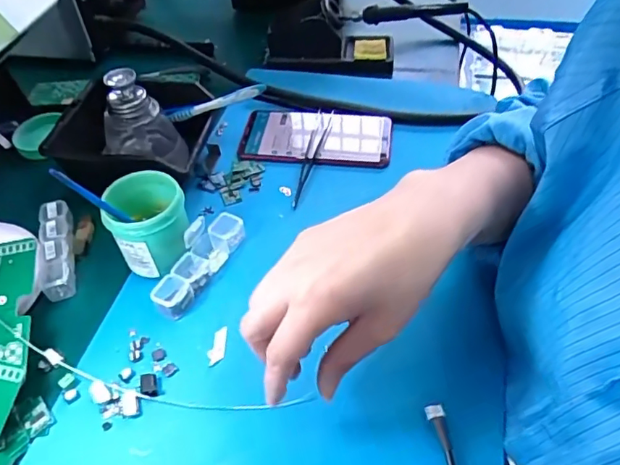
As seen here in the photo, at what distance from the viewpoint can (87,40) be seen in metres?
0.646

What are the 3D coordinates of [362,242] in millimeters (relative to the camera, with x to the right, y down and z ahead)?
(27, 5, 272)

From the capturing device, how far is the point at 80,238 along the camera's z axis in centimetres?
46.0

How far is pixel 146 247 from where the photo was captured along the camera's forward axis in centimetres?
40.0

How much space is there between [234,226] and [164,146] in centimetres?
14.4

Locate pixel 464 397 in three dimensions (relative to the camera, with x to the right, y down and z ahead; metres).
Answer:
(0.102, 0.109, 0.345)

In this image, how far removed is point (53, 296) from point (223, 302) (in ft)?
0.461

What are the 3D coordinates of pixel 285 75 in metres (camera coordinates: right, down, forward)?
(-0.030, -0.190, 0.635)

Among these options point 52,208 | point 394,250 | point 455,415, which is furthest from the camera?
point 52,208

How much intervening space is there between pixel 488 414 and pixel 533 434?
0.146 ft

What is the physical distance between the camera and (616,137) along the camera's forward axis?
0.261 metres

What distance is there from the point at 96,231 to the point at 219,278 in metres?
0.133

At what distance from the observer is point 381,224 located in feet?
0.917

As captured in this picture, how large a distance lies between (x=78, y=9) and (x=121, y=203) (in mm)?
336

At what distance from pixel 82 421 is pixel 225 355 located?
10.3 cm

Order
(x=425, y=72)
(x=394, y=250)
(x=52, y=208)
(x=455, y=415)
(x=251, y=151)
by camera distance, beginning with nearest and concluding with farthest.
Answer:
(x=394, y=250) → (x=455, y=415) → (x=52, y=208) → (x=251, y=151) → (x=425, y=72)

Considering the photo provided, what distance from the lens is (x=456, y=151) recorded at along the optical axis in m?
0.382

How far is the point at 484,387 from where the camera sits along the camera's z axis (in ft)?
1.140

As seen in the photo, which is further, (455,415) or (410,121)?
(410,121)

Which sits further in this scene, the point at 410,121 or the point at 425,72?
the point at 425,72

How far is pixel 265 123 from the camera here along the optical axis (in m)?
0.554

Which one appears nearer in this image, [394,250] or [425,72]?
[394,250]

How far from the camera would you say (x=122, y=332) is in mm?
398
